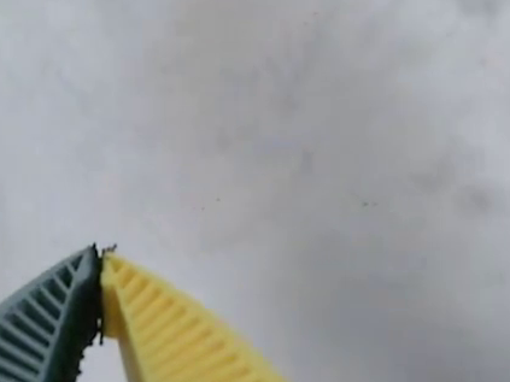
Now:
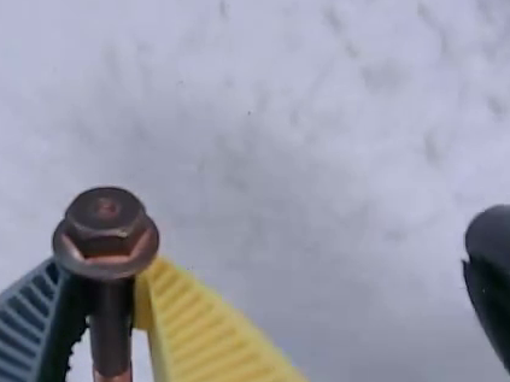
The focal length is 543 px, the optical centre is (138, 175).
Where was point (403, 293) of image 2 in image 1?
[488, 286]
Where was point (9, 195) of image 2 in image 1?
[1, 79]
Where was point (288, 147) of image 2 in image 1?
[357, 71]
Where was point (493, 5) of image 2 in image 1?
out of view
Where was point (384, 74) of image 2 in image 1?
[481, 0]
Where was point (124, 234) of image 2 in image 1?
moved
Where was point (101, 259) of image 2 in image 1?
moved
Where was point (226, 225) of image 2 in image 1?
[266, 159]
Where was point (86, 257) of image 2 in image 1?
moved
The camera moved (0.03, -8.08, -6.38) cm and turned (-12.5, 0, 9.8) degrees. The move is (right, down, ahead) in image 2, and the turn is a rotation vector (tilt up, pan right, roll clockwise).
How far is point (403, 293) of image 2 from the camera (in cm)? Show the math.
In image 1: (488, 286)
Lens distortion: small
Corrected for the turn = (488, 286) rotated by (12.5, 0, -9.8) degrees = (489, 106)
Shift in y = 106 - 293 = -187 px
Pixels from centre = 106 - 175 = -69 px
Depth = (focal length · move down - pixels from centre · move ahead) / shift = (543 · (-8.08) - (-69) · (-6.38)) / (-187) = (-4387.44 - 440.22) / (-187) = -4827.66 / (-187) = 25.8 cm
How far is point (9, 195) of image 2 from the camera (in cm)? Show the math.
In image 1: (1, 79)
Lens distortion: small
Corrected for the turn = (1, 79) rotated by (12.5, 0, -9.8) degrees = (-33, -22)
Shift in y = -22 - 195 = -217 px
Pixels from centre = -22 - 175 = -197 px
Depth = (focal length · move down - pixels from centre · move ahead) / shift = (543 · (-8.08) - (-197) · (-6.38)) / (-217) = (-4387.44 - 1256.86) / (-217) = -5644.3 / (-217) = 26.0 cm
